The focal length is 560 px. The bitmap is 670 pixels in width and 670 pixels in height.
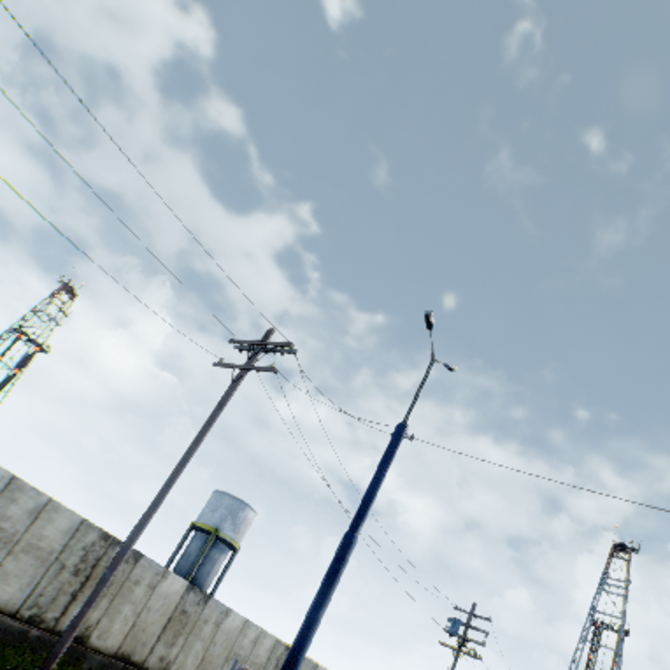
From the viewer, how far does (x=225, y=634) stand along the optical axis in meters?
20.3

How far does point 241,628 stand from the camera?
20.9 m

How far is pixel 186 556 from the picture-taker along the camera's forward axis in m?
42.7

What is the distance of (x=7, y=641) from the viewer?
1441 centimetres

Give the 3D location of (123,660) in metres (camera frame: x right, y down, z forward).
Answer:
(-6.59, 10.31, 17.02)

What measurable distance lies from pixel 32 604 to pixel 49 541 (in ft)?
5.56

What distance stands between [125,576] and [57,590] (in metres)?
2.09

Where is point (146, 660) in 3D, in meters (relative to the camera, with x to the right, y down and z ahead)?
(-6.11, 10.72, 17.65)

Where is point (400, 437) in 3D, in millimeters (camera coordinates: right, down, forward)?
(1469, 2311, 11987)

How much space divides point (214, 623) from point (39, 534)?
7.92 metres

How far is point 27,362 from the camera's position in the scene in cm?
7957

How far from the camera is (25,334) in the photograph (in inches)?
3096

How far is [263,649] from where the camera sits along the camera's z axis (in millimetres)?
21913

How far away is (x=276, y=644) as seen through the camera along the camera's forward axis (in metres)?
22.5

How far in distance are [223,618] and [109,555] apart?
592cm

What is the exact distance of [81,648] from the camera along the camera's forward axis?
15938 millimetres
